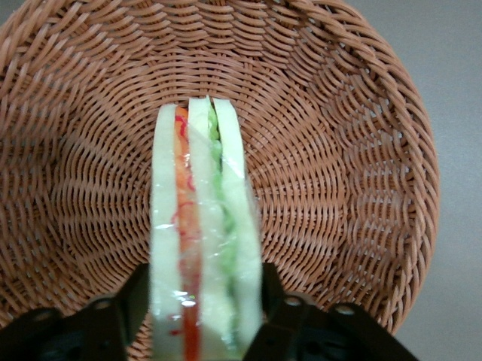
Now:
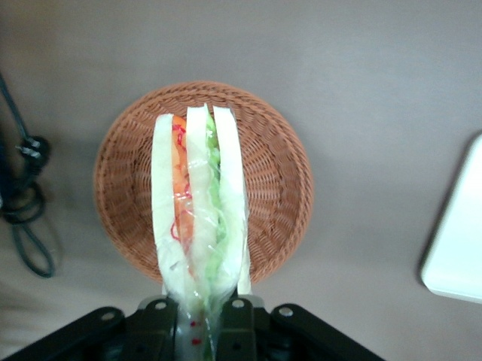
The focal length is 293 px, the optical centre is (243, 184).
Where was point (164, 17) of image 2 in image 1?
out of view
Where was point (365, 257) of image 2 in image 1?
out of view
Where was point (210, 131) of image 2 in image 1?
moved
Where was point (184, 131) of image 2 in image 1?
moved
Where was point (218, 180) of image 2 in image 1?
moved
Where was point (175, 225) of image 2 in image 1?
moved
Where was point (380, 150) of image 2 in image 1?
out of view
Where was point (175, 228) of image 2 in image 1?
moved
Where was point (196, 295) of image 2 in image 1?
moved
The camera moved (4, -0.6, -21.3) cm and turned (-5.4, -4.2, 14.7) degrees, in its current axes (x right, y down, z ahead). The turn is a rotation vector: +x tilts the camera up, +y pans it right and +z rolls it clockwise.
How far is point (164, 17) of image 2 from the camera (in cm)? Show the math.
Match in image 1: out of view, so can't triangulate
Depth by eye ~ 38.6 cm
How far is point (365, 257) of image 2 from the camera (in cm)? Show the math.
Match in image 1: out of view, so can't triangulate
Depth by eye ~ 46.8 cm
